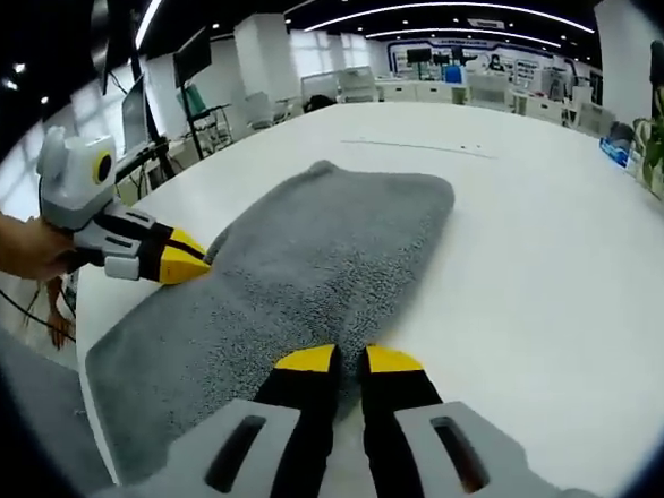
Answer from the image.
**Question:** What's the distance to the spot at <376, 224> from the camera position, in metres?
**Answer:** 0.176 metres

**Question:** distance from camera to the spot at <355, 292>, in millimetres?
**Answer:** 139 millimetres

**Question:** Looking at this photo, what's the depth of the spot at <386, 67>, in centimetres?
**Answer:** 538.8 centimetres

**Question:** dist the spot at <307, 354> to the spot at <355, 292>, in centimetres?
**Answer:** 5.1 centimetres

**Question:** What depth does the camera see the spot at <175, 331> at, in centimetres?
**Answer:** 14.7 centimetres

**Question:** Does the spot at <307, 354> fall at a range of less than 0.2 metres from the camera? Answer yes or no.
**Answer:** yes

